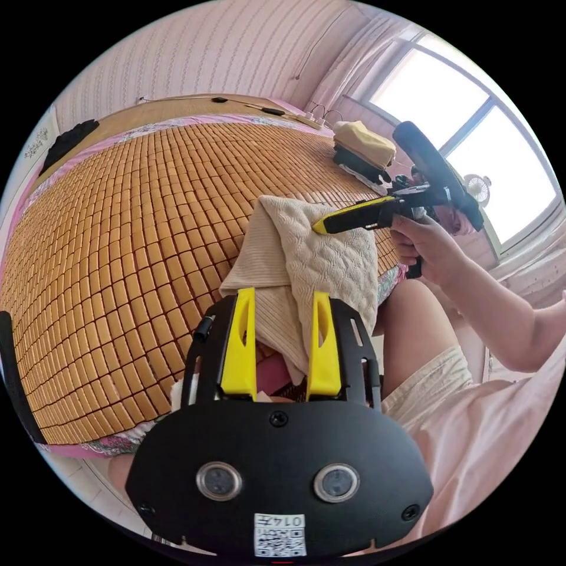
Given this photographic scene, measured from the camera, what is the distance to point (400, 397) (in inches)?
8.90

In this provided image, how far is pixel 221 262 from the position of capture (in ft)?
0.823

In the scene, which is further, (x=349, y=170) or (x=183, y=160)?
(x=349, y=170)

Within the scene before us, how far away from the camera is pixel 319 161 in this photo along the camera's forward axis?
54.8 cm

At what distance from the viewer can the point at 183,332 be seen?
0.194 meters

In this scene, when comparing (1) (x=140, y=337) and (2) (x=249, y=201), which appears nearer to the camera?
(1) (x=140, y=337)

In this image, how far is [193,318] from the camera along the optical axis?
0.206 m

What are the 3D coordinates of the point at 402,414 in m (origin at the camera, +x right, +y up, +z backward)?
(0.213, -0.226, -0.199)

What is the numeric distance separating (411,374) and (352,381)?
12.57 inches

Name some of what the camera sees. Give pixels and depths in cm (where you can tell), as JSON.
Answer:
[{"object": "bamboo mat", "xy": [148, 206], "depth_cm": 23.8}, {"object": "white knit sweater", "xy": [318, 266]}, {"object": "window", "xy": [471, 135]}]

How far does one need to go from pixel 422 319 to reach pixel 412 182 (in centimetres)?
66.2

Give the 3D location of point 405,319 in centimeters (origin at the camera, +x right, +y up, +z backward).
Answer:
(30.4, -7.9, -34.7)

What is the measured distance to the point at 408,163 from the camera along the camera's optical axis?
953 millimetres

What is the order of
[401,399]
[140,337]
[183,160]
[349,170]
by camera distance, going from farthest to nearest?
[349,170] > [183,160] > [401,399] > [140,337]

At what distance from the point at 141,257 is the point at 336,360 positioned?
0.966 ft

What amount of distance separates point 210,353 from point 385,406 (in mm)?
339

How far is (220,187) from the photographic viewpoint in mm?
315

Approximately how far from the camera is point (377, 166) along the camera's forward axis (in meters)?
0.515
